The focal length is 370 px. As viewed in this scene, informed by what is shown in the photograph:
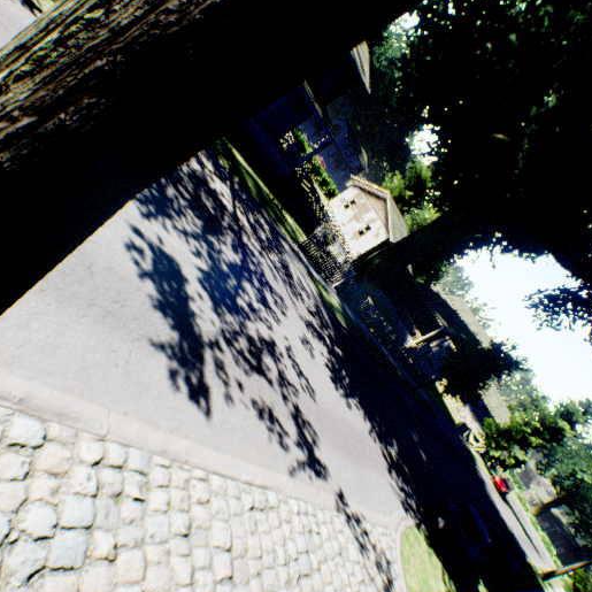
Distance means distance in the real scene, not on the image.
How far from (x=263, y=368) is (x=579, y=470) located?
278 ft

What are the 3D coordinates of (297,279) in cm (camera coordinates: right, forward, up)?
(7, 1571, 69)

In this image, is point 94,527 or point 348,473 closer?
point 94,527

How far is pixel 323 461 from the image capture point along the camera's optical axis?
9.10m

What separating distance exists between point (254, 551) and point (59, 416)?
3.47 meters

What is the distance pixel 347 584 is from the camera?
7171 millimetres

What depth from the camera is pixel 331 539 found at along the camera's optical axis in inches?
297

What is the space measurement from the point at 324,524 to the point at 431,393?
3426cm

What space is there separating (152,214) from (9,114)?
737cm

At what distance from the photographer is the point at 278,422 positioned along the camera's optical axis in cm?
823

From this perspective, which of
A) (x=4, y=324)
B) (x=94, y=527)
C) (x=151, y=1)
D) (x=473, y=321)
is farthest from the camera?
(x=473, y=321)

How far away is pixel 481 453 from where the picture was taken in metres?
49.2

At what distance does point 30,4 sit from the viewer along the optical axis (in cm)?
837

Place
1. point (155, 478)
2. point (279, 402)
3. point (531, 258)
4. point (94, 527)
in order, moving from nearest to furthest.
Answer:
point (94, 527)
point (155, 478)
point (279, 402)
point (531, 258)

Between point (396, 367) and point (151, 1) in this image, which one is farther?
point (396, 367)

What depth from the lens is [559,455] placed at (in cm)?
7511

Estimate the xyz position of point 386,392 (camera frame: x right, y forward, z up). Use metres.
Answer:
(4.90, 19.68, -5.17)

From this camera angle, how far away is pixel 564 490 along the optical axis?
68.7 m

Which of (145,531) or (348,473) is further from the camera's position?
(348,473)

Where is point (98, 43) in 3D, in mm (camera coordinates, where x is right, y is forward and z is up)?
(-622, 1164, 798)

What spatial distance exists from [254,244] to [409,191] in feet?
125

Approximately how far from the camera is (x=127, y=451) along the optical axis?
464 centimetres

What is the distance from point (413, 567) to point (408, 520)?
6.85 ft
